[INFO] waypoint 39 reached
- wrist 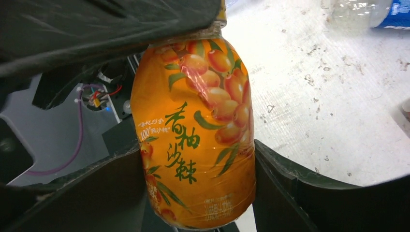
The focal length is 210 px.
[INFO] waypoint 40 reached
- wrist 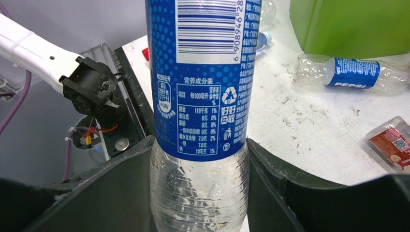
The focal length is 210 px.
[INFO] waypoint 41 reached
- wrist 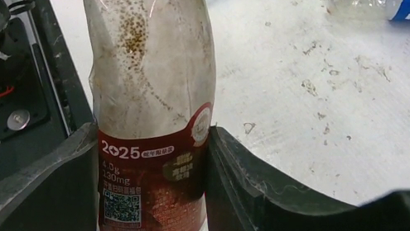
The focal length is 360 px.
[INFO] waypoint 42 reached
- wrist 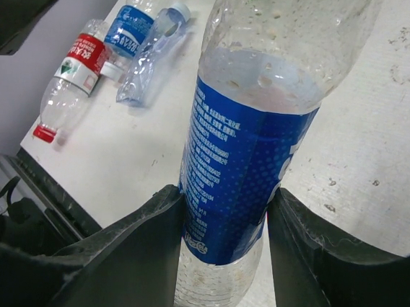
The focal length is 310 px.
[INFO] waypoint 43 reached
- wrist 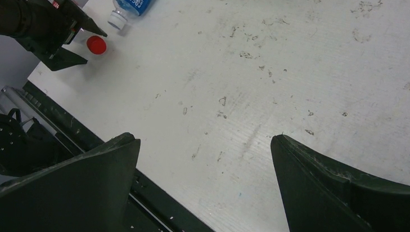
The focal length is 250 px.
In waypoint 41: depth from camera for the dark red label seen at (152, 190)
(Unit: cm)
about 12.1 cm
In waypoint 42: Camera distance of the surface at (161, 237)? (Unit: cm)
about 10.0 cm
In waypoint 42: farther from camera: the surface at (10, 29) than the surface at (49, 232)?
no
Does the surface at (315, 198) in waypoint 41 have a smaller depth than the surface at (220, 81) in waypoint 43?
yes
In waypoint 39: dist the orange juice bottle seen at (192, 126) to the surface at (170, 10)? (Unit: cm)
about 4.6 cm
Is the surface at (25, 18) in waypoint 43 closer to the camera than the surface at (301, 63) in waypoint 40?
yes
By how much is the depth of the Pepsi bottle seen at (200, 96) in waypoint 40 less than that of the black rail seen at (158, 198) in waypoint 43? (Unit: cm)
24.7 cm
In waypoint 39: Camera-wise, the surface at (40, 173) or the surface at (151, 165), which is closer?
the surface at (151, 165)
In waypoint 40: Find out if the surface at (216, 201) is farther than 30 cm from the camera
no
